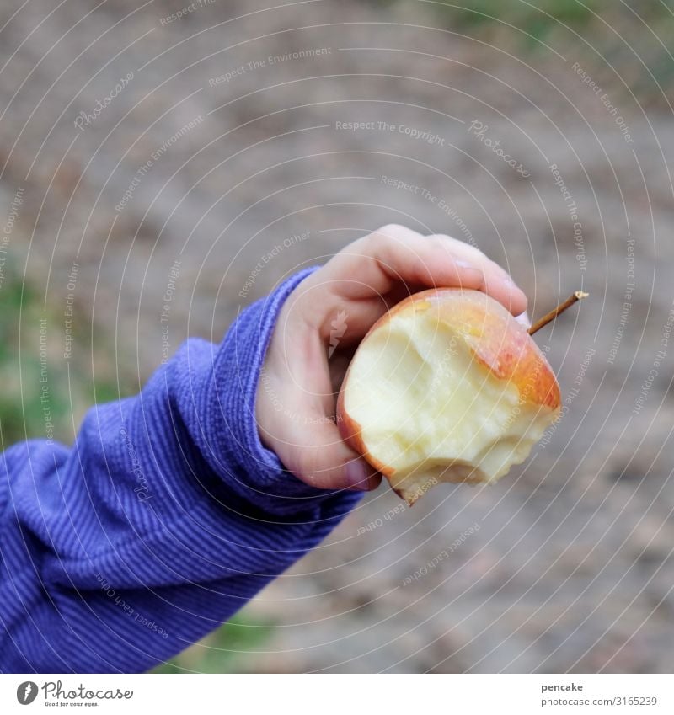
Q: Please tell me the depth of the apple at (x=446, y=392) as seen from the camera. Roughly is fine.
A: 403 millimeters
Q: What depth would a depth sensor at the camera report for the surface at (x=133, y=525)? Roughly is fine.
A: 438 millimeters
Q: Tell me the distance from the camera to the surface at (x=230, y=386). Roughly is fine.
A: 419 millimeters
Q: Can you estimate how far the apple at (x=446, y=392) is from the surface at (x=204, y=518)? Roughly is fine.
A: 93 millimeters
